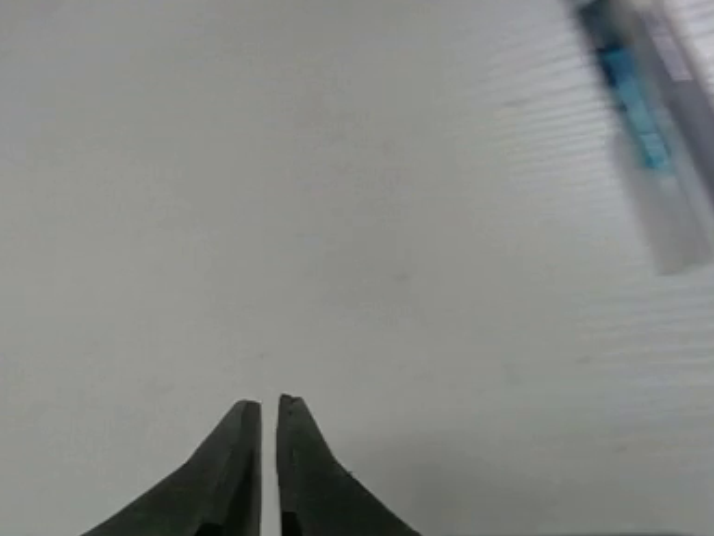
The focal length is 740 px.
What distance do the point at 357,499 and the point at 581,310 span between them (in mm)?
155

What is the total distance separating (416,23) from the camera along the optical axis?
0.248 meters

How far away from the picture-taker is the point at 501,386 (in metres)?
0.236

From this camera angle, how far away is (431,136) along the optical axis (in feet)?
0.804

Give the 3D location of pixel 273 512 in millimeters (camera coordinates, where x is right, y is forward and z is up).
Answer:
(-10, 85, -29)

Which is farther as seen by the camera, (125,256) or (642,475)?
(125,256)

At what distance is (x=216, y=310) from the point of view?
272mm

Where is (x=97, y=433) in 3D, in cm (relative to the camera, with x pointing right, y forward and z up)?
(-10.7, 29.1, -6.8)

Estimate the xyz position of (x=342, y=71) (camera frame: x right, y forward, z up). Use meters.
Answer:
(-0.006, 0.256, 0.067)

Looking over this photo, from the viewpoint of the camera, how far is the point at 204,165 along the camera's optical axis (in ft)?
0.901

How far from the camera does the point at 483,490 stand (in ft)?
0.779

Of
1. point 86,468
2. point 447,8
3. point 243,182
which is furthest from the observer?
point 86,468

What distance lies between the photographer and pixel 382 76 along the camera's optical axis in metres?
0.251

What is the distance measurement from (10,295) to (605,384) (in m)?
0.242

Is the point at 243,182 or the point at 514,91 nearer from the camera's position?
the point at 514,91

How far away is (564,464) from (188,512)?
171 millimetres

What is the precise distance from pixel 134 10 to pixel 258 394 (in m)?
0.157

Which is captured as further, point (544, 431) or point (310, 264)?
point (310, 264)

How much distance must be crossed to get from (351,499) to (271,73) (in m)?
0.203

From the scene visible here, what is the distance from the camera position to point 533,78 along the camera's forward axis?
0.234m

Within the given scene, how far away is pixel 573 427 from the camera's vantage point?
0.749ft

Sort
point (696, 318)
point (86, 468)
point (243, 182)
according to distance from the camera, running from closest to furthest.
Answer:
point (696, 318), point (243, 182), point (86, 468)

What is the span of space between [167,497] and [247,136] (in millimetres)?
195
